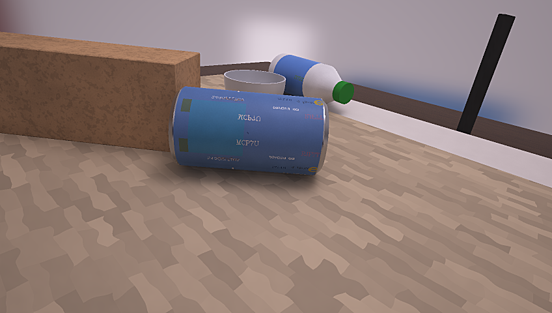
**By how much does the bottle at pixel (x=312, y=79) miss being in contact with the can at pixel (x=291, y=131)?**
Approximately 0.147 metres.

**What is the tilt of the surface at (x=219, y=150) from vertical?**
Approximately 8 degrees.

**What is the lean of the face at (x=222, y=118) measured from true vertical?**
Approximately 35 degrees.

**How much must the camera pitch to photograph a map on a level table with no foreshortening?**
Approximately 64 degrees.

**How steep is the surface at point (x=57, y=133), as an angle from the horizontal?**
Approximately 90 degrees.

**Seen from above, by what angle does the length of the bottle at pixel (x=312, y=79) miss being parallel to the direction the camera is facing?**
Approximately 38 degrees.

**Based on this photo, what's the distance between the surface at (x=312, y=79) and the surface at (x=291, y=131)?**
Approximately 0.233 metres.

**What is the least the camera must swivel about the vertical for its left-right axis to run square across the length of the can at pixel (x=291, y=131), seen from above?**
Approximately 87 degrees.

